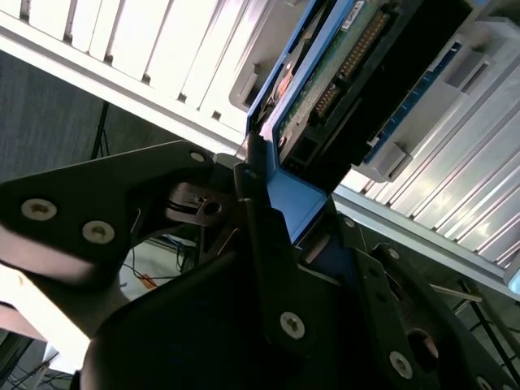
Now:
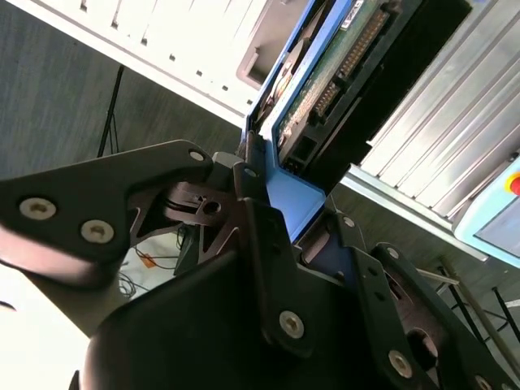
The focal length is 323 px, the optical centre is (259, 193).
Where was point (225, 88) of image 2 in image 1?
[217, 114]
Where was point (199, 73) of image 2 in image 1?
[183, 97]
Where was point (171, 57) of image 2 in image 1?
[146, 78]
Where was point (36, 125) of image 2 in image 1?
[24, 142]
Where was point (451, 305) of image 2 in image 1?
[473, 322]
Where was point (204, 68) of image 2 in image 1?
[188, 90]
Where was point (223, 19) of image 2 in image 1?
[211, 28]
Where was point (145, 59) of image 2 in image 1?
[113, 83]
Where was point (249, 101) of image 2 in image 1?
hidden
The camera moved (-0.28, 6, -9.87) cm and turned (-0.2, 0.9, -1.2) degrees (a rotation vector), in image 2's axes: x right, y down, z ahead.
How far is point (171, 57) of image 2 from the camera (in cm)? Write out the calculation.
Same point in image 1: (146, 78)
Lens distortion: small
Without the rotation = (146, 78) rotated by (0.2, -0.9, 1.2) degrees = (143, 74)
Shift in x = 143 - 171 = -28 px
Pixels from centre = 143 - 259 = -116 px
Depth = (focal length × move right - pixels from centre × move ahead) / shift = (323 × (-0.28) - (-116) × (-9.87)) / (-28) = (-90.44 - 1144.92) / (-28) = -1235.36 / (-28) = 44.1 cm
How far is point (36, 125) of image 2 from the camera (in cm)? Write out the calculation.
Same point in image 1: (24, 142)
Lens distortion: small
Without the rotation = (24, 142) rotated by (0.2, -0.9, 1.2) degrees = (17, 135)
Shift in x = 17 - 36 = -19 px
Pixels from centre = 17 - 259 = -242 px
Depth = (focal length × move right - pixels from centre × move ahead) / shift = (323 × (-0.28) - (-242) × (-9.87)) / (-19) = (-90.44 - 2388.54) / (-19) = -2478.98 / (-19) = 130.5 cm
